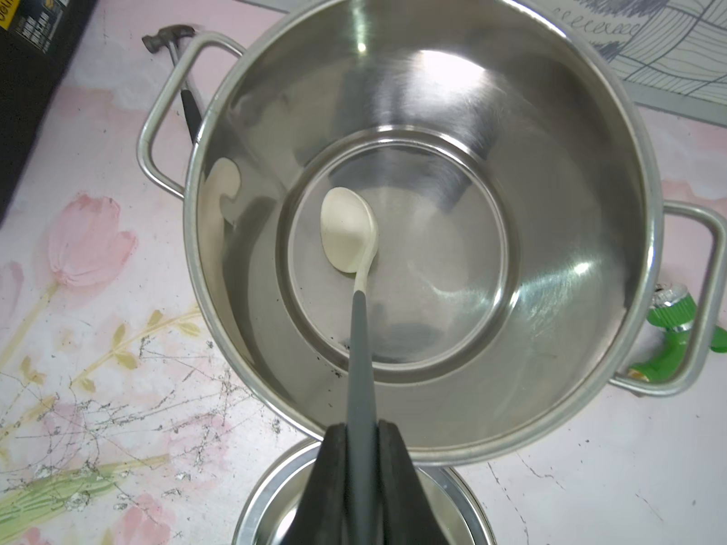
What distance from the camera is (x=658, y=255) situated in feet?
0.530

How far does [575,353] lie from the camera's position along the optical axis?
18.4 cm

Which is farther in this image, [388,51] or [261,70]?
[388,51]

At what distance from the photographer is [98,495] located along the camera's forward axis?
0.325 m

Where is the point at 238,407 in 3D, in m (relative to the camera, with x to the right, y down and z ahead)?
(-0.135, 0.135, 0.329)

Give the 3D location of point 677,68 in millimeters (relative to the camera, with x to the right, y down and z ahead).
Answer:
(341, -206, 332)

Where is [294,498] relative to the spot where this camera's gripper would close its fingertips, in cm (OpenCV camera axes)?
(-6.9, 16.4, 21.5)

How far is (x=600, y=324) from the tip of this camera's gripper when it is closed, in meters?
0.160

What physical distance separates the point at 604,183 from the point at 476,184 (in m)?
0.148

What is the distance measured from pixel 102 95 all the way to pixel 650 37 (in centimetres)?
62.8

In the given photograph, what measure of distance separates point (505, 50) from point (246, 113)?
0.180m

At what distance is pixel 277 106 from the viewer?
0.224 metres

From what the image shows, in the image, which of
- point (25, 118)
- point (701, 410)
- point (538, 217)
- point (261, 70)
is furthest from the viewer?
point (25, 118)

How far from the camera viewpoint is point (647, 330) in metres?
0.317

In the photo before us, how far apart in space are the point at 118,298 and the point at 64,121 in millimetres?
229

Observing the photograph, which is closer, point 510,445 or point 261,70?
point 510,445

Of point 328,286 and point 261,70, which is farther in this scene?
point 328,286

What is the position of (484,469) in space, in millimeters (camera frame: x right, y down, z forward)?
(121, 185, 312)

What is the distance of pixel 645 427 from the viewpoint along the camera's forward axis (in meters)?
0.309

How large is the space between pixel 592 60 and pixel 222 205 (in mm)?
237

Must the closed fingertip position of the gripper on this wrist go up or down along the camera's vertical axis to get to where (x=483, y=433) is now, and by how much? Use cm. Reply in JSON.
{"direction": "down", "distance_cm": 3.2}

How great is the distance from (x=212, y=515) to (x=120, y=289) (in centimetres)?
25.2

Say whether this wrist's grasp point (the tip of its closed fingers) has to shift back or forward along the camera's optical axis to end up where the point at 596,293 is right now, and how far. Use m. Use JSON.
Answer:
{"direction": "forward", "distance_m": 0.096}

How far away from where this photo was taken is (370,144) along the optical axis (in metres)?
0.340

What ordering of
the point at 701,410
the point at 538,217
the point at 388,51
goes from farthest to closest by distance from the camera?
the point at 701,410 > the point at 538,217 > the point at 388,51

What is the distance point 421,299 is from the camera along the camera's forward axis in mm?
328

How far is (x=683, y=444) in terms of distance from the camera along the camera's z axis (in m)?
0.306
